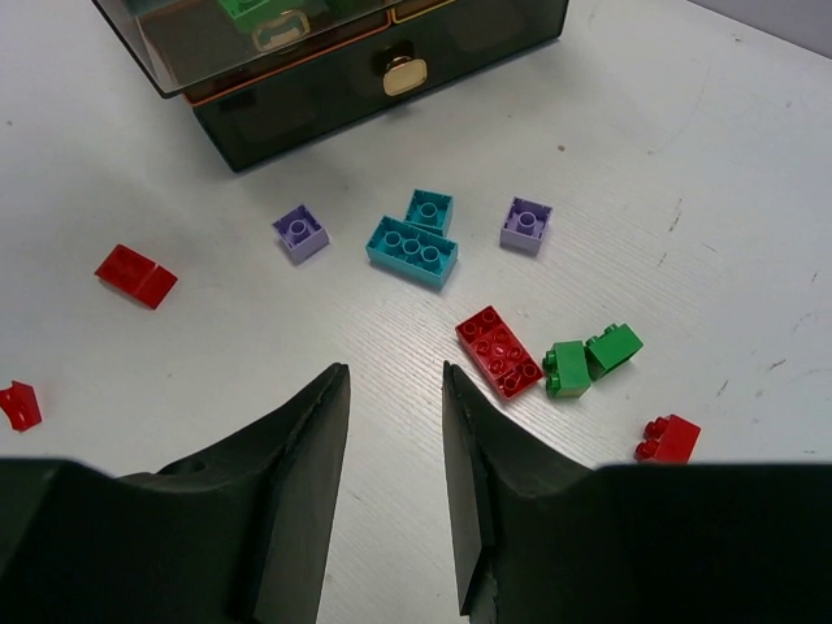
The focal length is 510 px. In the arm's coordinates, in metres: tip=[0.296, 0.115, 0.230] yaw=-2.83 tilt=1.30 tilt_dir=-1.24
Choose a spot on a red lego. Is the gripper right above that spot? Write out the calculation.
Red lego: at (503, 360)
Where the gripper would land: (428, 472)
Error right in the picture ≈ 0.054 m
Error up in the picture ≈ 0.072 m
Picture right, in the arm's axes = (cos(yaw), sin(yaw)) = (cos(-2.83), sin(-2.83)) = (-0.952, -0.307)
Picture up, in the arm's axes = (-sin(yaw), cos(yaw)) = (0.307, -0.952)
Move = error right · picture right + error up · picture up = 0.054 · (-0.952, -0.307) + 0.072 · (0.307, -0.952) = (-0.029, -0.085) m
New position = tip + move = (0.296, 0.115) + (-0.029, -0.085) = (0.267, 0.030) m
Distance to move = √((-0.029)² + (-0.085)²) = 0.090 m
Lined up (within 0.02 m)? 0.090 ≥ 0.02, so no
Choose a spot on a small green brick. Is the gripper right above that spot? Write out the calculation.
Small green brick: at (616, 345)
Where the gripper would land: (428, 472)
Error right in the picture ≈ 0.126 m
Error up in the picture ≈ 0.076 m
Picture right, in the arm's axes = (cos(yaw), sin(yaw)) = (cos(-2.83), sin(-2.83)) = (-0.952, -0.307)
Picture up, in the arm's axes = (-sin(yaw), cos(yaw)) = (0.307, -0.952)
Move = error right · picture right + error up · picture up = 0.126 · (-0.952, -0.307) + 0.076 · (0.307, -0.952) = (-0.097, -0.111) m
New position = tip + move = (0.296, 0.115) + (-0.097, -0.111) = (0.199, 0.004) m
Distance to move = √((-0.097)² + (-0.111)²) = 0.147 m
Lined up (within 0.02 m)? 0.147 ≥ 0.02, so no
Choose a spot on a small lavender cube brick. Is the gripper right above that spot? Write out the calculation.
Small lavender cube brick: at (304, 237)
Where the gripper would land: (428, 472)
Error right in the picture ≈ -0.096 m
Error up in the picture ≈ 0.177 m
Picture right, in the arm's axes = (cos(yaw), sin(yaw)) = (cos(-2.83), sin(-2.83)) = (-0.952, -0.307)
Picture up, in the arm's axes = (-sin(yaw), cos(yaw)) = (0.307, -0.952)
Move = error right · picture right + error up · picture up = -0.096 · (-0.952, -0.307) + 0.177 · (0.307, -0.952) = (0.146, -0.139) m
New position = tip + move = (0.296, 0.115) + (0.146, -0.139) = (0.442, -0.024) m
Distance to move = √(0.146² + (-0.139)²) = 0.202 m
Lined up (within 0.02 m)? 0.202 ≥ 0.02, so no
